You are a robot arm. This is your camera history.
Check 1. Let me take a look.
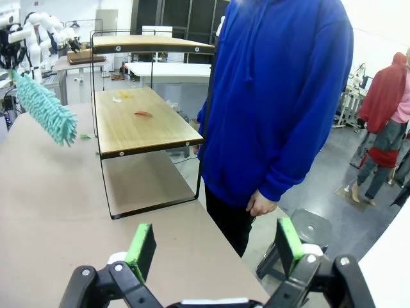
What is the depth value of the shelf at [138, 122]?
Approximately 19.3in.
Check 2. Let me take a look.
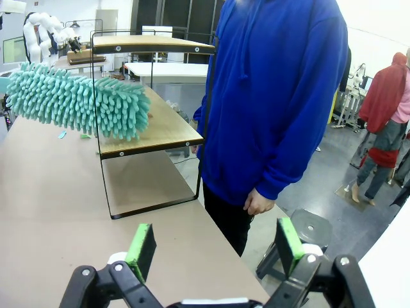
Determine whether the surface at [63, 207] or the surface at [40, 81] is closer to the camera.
The surface at [40, 81], by the look of it.
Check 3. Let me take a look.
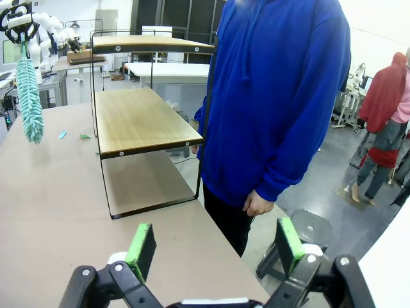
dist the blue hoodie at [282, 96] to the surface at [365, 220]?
That's roughly 74.9in.
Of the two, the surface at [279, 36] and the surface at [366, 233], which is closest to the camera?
The surface at [279, 36] is in front.
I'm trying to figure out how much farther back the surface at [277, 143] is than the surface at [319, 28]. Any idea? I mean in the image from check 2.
6.1in behind.
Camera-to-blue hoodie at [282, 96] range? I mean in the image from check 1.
I'd estimate 17.4in.
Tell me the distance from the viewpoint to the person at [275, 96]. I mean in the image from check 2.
18.1in from the camera.
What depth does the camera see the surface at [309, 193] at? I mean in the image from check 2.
It's roughly 77.6in from the lens.
